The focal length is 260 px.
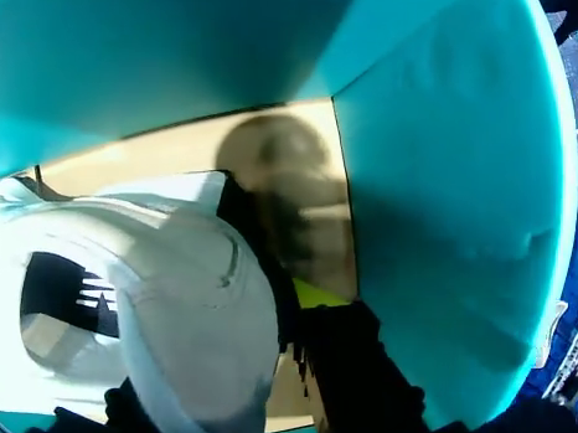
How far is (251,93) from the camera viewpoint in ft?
0.362

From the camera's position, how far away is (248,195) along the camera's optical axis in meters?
0.151

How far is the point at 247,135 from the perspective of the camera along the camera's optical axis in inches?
5.66

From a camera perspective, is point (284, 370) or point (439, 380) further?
point (284, 370)

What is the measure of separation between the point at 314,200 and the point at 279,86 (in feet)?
0.239

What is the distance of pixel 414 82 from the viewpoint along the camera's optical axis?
2.87 inches

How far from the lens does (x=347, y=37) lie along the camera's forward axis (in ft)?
0.217

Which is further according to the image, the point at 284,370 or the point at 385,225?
the point at 284,370

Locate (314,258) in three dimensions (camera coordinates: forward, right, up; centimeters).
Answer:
(16.6, 1.6, -2.7)

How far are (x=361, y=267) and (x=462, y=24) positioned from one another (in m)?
0.147

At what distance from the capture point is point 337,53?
3.10 inches

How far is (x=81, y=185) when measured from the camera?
13.1 cm

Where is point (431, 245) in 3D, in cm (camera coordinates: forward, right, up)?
(8.9, 5.4, -1.2)

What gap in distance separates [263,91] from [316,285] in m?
0.123

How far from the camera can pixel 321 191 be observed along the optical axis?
158mm

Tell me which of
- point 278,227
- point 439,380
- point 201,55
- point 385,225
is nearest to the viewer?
point 201,55

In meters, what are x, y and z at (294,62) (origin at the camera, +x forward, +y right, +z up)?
(0.082, 0.003, 0.054)

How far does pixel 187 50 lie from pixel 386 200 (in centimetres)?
10.2

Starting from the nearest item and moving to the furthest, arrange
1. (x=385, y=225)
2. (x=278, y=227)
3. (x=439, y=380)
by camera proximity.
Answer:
1. (x=439, y=380)
2. (x=385, y=225)
3. (x=278, y=227)

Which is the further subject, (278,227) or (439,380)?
(278,227)

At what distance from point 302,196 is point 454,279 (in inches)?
3.96

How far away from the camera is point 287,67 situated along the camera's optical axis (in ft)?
0.283

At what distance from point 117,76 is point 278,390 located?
0.227 metres
